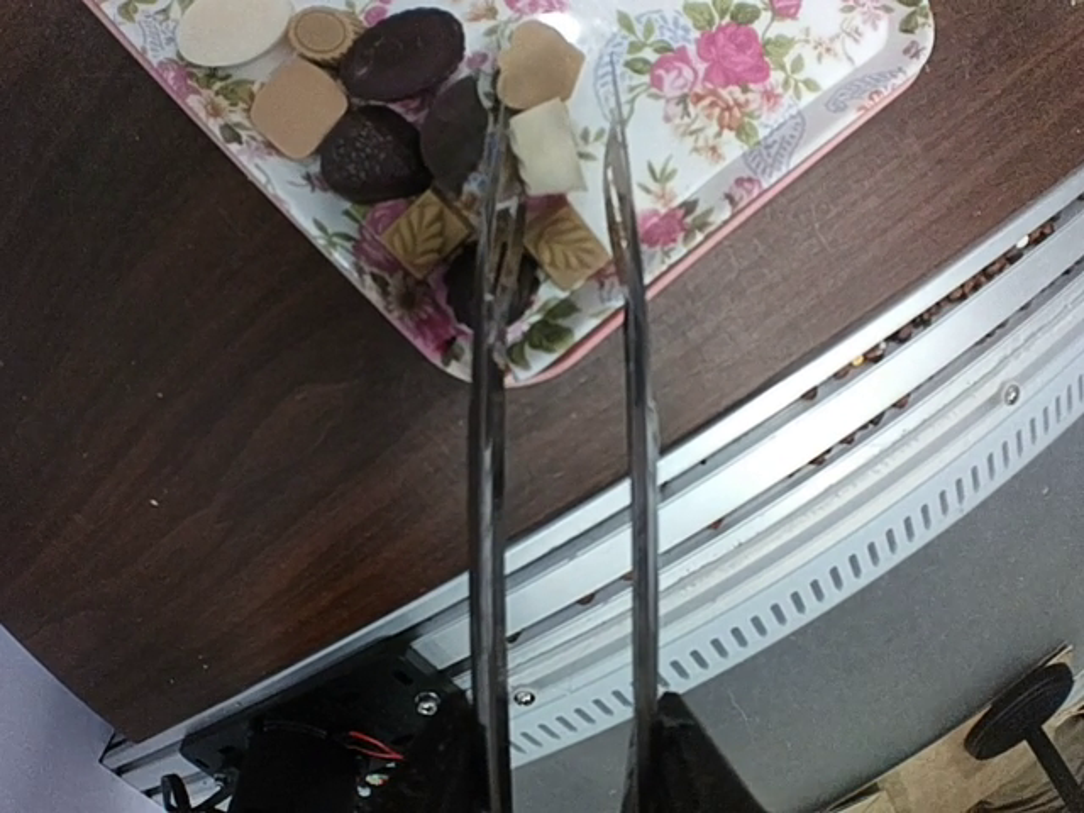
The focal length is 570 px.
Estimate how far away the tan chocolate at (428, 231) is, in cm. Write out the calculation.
Actual size: about 2.1 cm
Edges: (400, 261), (451, 209)
Apparent size = sqrt((451 - 400)^2 + (261 - 209)^2) = 73 px
Depth = focal length * actual size / apparent size = 570 * 2.1 / 73 = 16.4 cm
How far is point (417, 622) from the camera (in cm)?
23.7
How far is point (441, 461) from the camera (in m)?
0.207
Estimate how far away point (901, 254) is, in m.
0.188
